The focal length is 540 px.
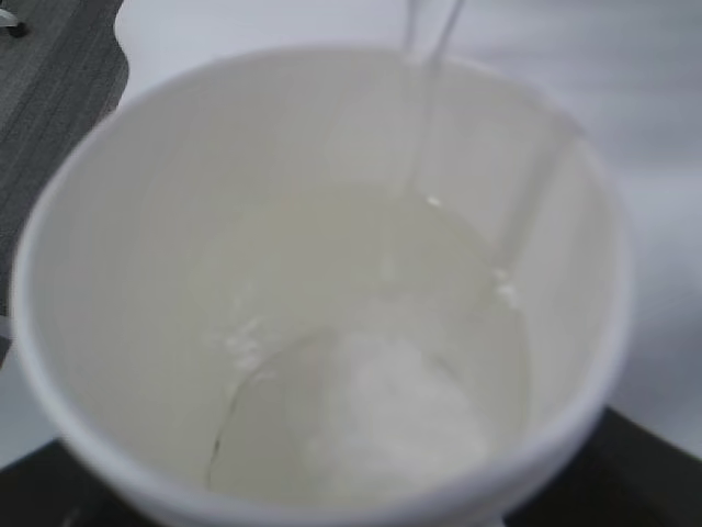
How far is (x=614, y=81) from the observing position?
0.849 feet

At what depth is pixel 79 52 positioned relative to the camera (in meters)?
1.45

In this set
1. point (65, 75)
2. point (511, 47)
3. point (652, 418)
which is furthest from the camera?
point (65, 75)

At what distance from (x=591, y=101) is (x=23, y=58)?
1620 millimetres

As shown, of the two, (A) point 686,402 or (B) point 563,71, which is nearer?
(A) point 686,402

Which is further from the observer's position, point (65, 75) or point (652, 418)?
point (65, 75)

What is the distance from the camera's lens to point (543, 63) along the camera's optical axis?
0.894ft

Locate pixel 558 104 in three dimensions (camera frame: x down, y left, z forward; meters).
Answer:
(-0.065, -0.096, 0.253)

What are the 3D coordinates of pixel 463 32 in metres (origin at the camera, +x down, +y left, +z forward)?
(-0.115, -0.060, 0.295)

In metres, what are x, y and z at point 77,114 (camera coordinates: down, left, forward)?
(-0.307, 0.659, 1.295)

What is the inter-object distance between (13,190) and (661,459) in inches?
52.91

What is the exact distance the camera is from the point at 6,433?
0.575 feet

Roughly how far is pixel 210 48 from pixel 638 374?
0.26m

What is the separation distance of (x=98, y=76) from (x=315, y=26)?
127.3cm

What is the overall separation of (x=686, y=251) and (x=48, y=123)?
1404mm

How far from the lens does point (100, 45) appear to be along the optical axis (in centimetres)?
146.2

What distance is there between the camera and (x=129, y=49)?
303 millimetres

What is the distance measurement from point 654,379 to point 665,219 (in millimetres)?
69

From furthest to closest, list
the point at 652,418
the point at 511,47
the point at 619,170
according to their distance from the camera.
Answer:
the point at 511,47 > the point at 619,170 > the point at 652,418

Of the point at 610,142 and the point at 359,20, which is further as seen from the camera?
the point at 359,20

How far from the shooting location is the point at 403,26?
30.4cm

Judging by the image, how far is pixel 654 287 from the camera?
191 millimetres

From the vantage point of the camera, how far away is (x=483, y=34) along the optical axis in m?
0.29
